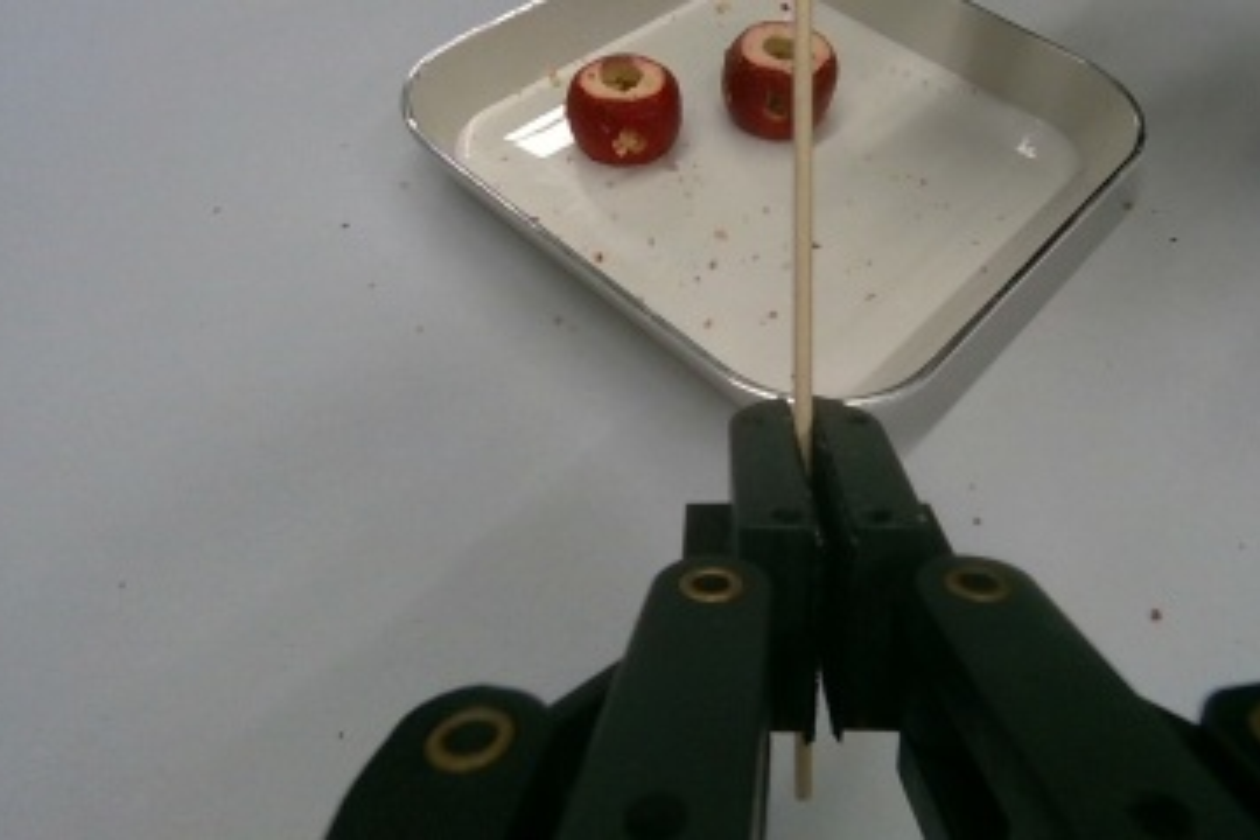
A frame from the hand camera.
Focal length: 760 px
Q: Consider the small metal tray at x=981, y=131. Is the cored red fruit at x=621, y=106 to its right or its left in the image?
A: left
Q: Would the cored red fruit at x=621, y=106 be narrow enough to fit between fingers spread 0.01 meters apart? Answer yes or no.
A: no
